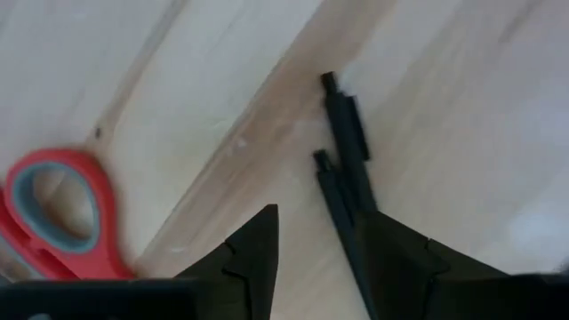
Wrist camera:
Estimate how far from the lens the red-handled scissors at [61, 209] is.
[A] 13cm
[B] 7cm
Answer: A
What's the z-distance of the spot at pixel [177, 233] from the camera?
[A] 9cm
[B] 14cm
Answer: B
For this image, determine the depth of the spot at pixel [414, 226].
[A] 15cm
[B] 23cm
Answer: A
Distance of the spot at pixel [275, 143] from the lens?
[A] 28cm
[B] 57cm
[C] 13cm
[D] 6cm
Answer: C
